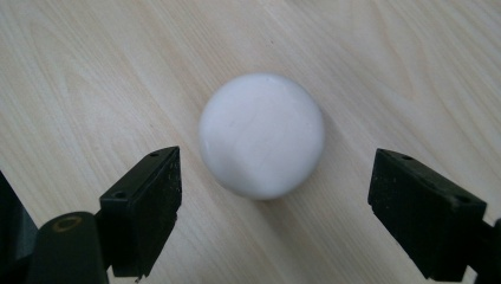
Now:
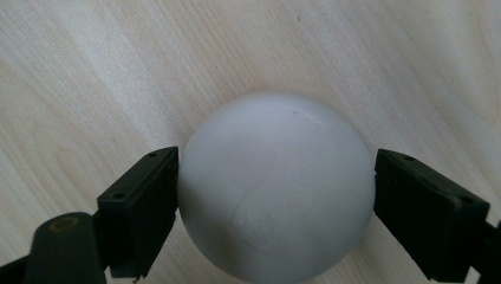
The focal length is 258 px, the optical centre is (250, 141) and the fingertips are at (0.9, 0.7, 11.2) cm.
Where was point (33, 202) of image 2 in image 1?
[91, 175]
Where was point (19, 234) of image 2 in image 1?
[78, 201]
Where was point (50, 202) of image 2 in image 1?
[102, 174]
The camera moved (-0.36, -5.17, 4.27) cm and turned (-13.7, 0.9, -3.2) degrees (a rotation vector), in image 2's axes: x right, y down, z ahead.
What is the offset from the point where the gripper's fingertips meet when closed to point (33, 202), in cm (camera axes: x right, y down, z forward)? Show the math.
In image 1: (91, 175)
Lens distortion: small
Corrected for the turn = (91, 175) rotated by (13.7, -0.9, 3.2) degrees = (85, 104)
Disparity in y = 104 − 202 = -98 px
Pixels from centre = 104 − 141 = -37 px
Depth = (focal length × move down − pixels from centre × move ahead) ÷ disparity = (258 × (-5.17) − (-37) × 4.27) ÷ (-98) = (-1333.86 − (-157.99)) ÷ (-98) = -1175.87 ÷ (-98) = 12.0 cm
Right of the camera = (x − centre x) × depth ÷ focal length = (33 − 250) × 12.0 ÷ 258 = -10.1 cm
Down from the camera = (y − centre y) × depth ÷ focal length = (202 − 141) × 12.0 ÷ 258 = 2.8 cm
From the fingertips = (right, down, depth) − fingertips = (-10.1, 2.8, 12.0) − (0.9, 0.7, 11.2) = (-11.0, 2.1, 0.8) cm
Between the fingers? no
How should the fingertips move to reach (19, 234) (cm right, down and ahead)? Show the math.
In image 1: (78, 201)
Lens distortion: small
Corrected for the turn = (78, 201) rotated by (13.7, -0.9, 3.2) degrees = (75, 129)
Disparity in y = 129 − 234 = -105 px
Pixels from centre = 129 − 141 = -12 px
Depth = (focal length × move down − pixels from centre × move ahead) ÷ disparity = (258 × (-5.17) − (-12) × 4.27) ÷ (-105) = (-1333.86 − (-51.24)) ÷ (-105) = -1282.62 ÷ (-105) = 12.2 cm
Right of the camera = (x − centre x) × depth ÷ focal length = (19 − 250) × 12.2 ÷ 258 = -10.9 cm
Down from the camera = (y − centre y) × depth ÷ focal length = (234 − 141) × 12.2 ÷ 258 = 4.4 cm
From the fingertips = (right, down, depth) − fingertips = (-10.9, 4.4, 12.2) − (0.9, 0.7, 11.2) = (-11.8, 3.7, 1.0) cm
Between the fingers? no
